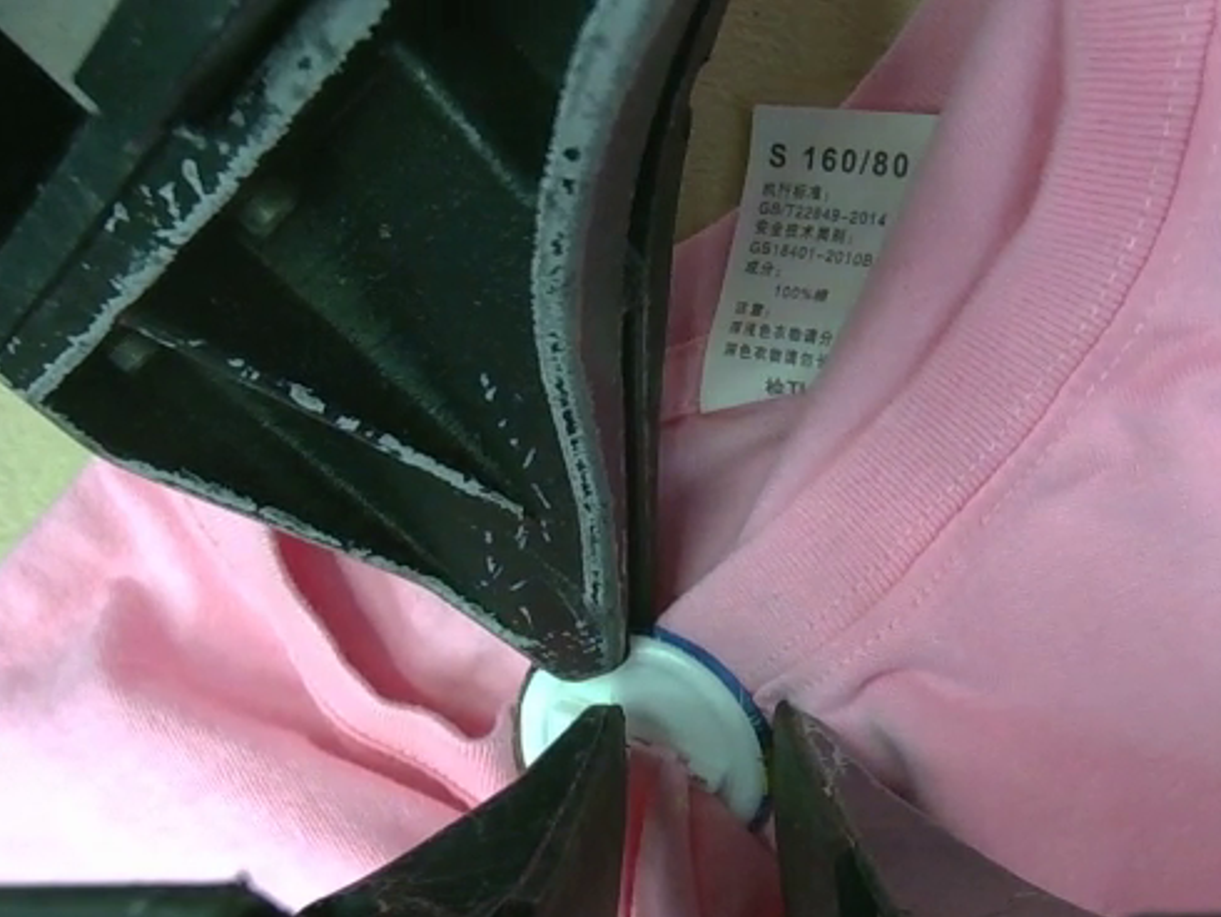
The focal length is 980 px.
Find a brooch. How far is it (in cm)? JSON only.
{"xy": [659, 713], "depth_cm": 14.8}
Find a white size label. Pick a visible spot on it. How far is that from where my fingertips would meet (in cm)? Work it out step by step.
Where the fingertips would meet: at (700, 727), depth ≈ 14.9 cm
White size label: at (828, 257), depth ≈ 12.8 cm
Ahead = object depth - fingertip depth = 12.8 - 14.9 = -2.1 cm
Right of the fingertips ≈ 1.7 cm
Down from the fingertips ≈ -6.4 cm
Straight-line distance = √(ahead² + right² + down²) = √((-2.1)² + 1.7² + (-6.4)²) = 6.9 cm
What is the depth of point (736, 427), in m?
0.137
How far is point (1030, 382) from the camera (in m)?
0.121
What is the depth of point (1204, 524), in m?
0.122
